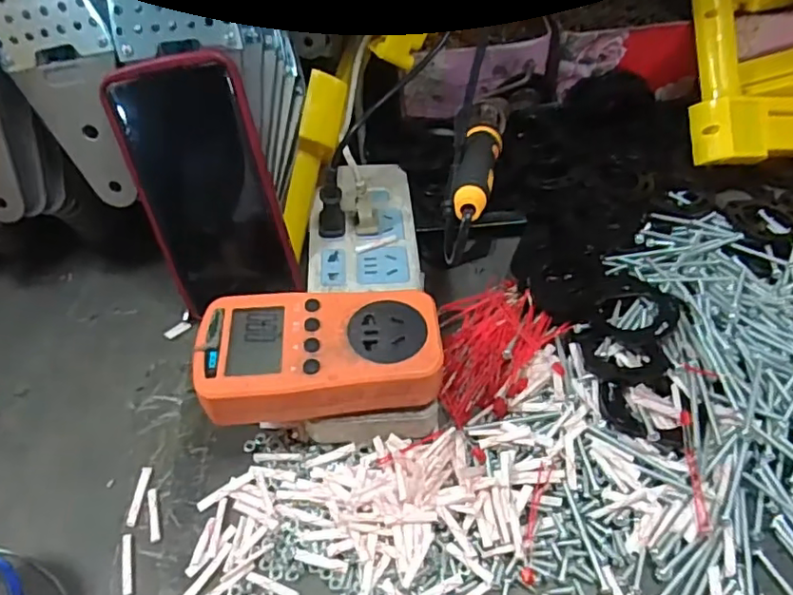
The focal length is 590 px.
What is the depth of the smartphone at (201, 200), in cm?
37.1
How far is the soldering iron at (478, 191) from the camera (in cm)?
35.1
